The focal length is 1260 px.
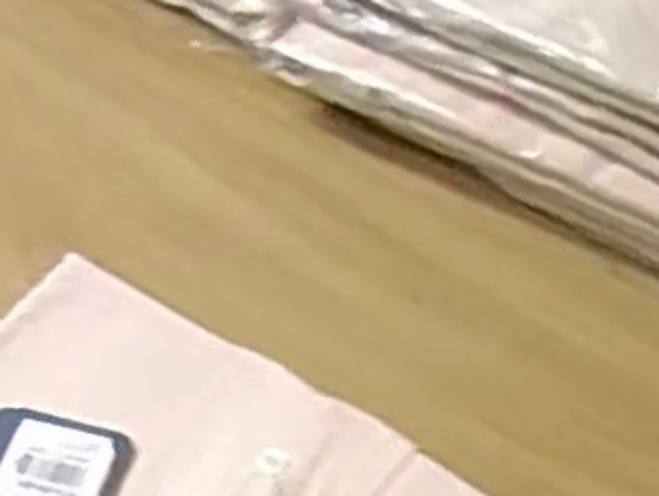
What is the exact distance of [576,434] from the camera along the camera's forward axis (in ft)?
1.562

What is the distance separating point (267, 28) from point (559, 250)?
0.168 m

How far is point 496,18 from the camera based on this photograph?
50.0 cm

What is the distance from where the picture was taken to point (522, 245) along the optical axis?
52.7 centimetres

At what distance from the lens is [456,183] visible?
1.793 feet

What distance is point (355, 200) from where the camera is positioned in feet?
1.772

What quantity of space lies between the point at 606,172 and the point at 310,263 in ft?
0.405

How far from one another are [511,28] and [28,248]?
21.2 cm

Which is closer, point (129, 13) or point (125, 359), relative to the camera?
point (125, 359)

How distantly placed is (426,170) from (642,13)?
11.2 cm

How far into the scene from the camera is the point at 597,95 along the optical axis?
1.606 feet

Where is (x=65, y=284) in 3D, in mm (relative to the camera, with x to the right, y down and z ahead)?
(-100, 14, 477)

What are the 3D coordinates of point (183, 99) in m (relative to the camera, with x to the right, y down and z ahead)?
(-0.066, -0.067, 0.570)

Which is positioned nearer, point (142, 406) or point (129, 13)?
point (142, 406)

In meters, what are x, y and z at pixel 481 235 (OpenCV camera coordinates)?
(0.064, -0.006, 0.531)

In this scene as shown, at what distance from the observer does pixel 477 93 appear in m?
0.513

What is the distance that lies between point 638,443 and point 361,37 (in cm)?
19.8

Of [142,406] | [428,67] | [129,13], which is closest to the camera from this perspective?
[142,406]

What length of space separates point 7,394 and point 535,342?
20.3 centimetres

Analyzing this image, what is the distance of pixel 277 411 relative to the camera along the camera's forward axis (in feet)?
1.476

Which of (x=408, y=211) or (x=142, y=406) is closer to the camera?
(x=142, y=406)

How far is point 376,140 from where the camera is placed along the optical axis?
21.81 inches

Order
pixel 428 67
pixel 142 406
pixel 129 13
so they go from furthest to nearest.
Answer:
pixel 129 13, pixel 428 67, pixel 142 406
